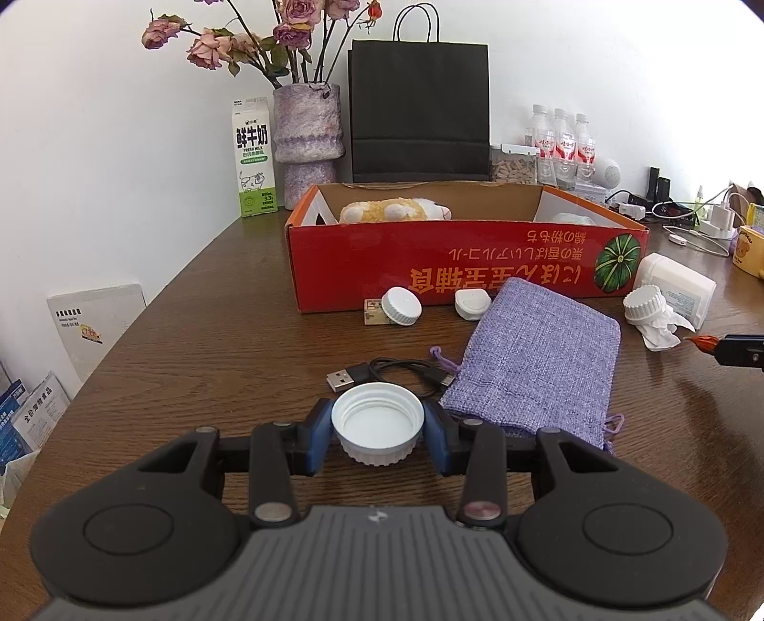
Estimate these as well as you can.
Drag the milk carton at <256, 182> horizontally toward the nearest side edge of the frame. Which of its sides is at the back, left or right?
right
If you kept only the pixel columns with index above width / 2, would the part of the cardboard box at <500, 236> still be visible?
yes
